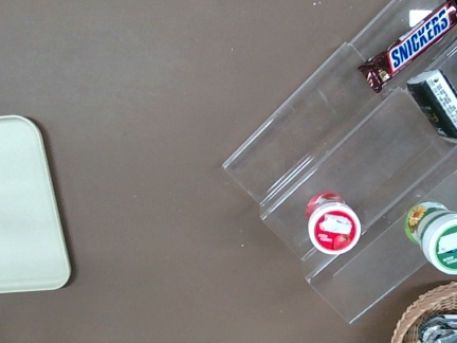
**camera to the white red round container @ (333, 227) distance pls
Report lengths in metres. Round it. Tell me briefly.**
Its depth is about 0.39 m.

